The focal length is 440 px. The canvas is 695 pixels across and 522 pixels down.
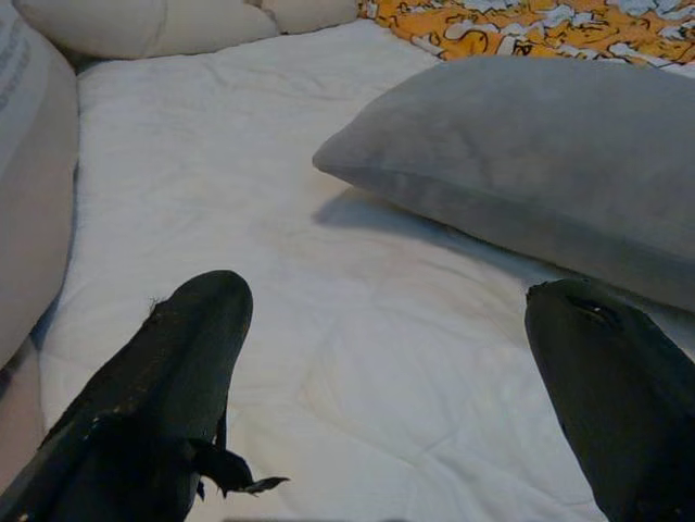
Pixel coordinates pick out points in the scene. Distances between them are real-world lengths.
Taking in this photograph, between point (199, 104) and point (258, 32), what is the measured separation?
0.36m

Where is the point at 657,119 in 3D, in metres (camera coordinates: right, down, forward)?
(0.231, -0.112, 0.336)

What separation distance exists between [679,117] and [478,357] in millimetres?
234

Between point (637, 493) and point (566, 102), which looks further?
point (566, 102)

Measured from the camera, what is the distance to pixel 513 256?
0.41 meters

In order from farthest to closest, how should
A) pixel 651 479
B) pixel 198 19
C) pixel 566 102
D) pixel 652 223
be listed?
pixel 198 19 → pixel 566 102 → pixel 652 223 → pixel 651 479

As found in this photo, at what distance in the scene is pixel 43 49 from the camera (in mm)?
690

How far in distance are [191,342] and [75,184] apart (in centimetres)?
53.9

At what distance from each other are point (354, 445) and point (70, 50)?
36.45 inches

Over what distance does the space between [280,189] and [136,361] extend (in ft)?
1.47

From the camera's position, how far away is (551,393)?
0.09m

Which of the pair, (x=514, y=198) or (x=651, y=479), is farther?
(x=514, y=198)

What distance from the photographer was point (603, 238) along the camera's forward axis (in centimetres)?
32.5

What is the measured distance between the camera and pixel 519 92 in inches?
14.34

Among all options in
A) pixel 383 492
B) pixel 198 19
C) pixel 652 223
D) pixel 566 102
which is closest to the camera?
pixel 383 492

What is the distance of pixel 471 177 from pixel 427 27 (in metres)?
0.73

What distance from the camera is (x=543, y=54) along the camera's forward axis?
0.71 m

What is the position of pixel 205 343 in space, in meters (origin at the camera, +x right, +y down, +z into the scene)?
(-0.025, 0.013, 0.075)

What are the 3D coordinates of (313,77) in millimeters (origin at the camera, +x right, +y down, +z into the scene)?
(-68, -327, 772)

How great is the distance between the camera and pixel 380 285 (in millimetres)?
382

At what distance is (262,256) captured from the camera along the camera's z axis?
1.350ft

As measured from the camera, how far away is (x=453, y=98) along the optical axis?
14.84 inches

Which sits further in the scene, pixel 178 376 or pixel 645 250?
pixel 645 250
